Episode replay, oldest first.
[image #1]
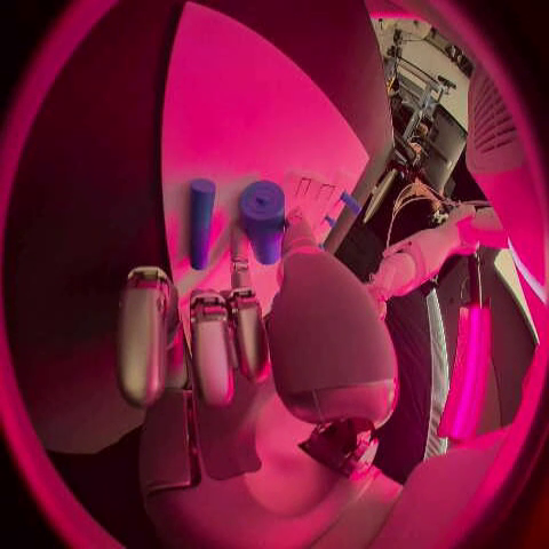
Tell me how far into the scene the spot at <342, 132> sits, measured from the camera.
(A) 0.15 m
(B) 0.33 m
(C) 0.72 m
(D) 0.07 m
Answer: A
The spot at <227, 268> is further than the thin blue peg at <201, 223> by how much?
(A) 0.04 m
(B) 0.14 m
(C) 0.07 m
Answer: C
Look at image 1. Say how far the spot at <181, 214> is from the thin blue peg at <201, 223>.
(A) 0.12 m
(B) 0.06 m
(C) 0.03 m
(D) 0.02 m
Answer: D
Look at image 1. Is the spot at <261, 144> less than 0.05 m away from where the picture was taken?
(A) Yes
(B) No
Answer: B
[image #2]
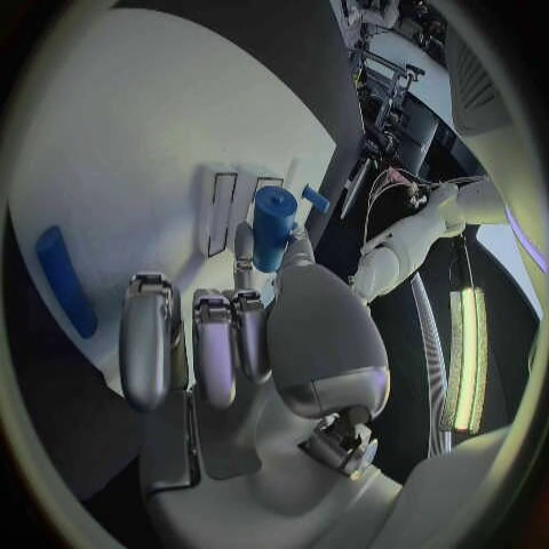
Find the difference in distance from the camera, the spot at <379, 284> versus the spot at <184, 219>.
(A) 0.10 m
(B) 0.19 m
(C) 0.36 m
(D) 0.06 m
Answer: B
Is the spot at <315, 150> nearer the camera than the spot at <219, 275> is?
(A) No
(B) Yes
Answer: A
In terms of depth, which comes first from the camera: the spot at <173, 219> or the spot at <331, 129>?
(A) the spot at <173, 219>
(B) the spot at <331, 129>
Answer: A
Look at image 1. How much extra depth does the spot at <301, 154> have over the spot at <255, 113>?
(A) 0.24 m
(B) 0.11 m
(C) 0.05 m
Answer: C
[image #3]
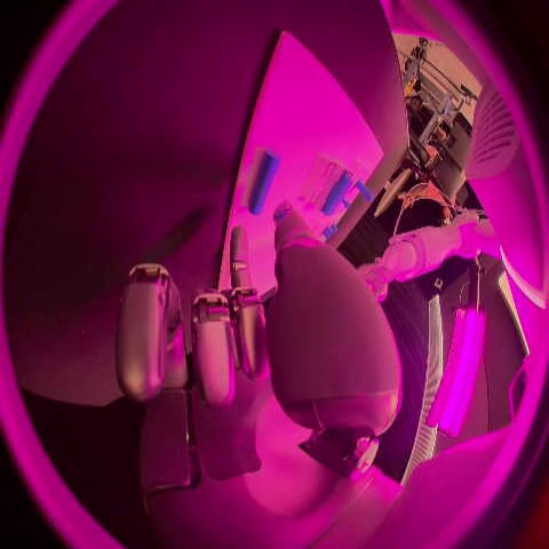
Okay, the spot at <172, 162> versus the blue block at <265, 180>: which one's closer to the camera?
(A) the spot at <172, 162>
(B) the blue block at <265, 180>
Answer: A
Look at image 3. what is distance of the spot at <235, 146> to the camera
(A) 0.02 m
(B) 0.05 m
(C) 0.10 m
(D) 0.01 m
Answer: C
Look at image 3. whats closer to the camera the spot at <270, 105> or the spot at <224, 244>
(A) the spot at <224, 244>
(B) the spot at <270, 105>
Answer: B
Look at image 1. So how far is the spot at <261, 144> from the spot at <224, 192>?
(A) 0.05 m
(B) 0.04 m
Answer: B
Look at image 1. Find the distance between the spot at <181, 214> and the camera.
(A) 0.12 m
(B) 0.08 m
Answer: B
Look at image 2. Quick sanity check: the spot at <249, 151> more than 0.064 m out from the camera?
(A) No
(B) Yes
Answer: B
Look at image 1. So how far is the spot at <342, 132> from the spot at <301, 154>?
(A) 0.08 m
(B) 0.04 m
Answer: A
